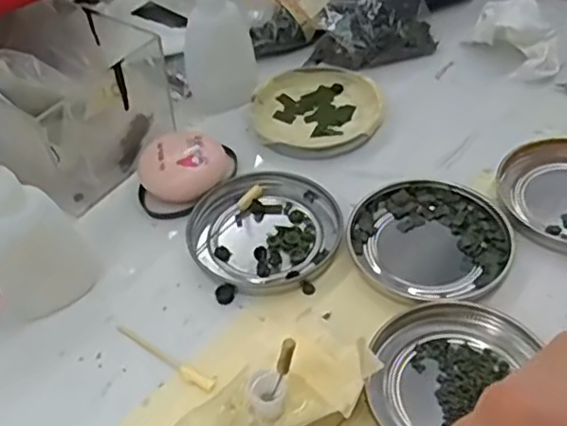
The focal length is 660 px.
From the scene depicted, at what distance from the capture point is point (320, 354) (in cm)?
26.0

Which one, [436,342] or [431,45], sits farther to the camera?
[431,45]

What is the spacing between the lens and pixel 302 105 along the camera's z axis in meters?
0.42

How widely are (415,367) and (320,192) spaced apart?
0.11m

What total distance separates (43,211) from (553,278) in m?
0.24

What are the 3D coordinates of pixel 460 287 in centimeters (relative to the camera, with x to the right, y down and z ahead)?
(8.4, 3.6, 31.8)

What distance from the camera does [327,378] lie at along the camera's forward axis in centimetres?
25.3

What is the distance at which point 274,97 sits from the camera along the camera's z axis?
16.87 inches

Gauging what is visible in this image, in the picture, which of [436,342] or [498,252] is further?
[498,252]

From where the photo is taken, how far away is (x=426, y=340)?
29.9 cm

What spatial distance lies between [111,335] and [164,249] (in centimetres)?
5.6

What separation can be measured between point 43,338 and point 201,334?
0.252 feet

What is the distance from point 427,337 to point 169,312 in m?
0.12

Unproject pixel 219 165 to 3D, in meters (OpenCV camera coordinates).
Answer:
(-0.036, -0.026, 0.365)

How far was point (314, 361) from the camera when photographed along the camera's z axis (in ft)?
0.85

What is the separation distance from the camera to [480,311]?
11.77 inches

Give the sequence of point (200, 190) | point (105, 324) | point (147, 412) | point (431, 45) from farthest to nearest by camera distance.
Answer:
point (431, 45) → point (200, 190) → point (105, 324) → point (147, 412)

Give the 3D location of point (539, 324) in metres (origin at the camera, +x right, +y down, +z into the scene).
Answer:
(0.116, 0.051, 0.304)

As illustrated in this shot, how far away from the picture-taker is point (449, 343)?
0.30m

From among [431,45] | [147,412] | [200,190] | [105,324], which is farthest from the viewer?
[431,45]

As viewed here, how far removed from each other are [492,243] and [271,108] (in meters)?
0.17

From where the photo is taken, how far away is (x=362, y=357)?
0.856 ft

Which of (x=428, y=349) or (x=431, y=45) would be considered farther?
(x=431, y=45)
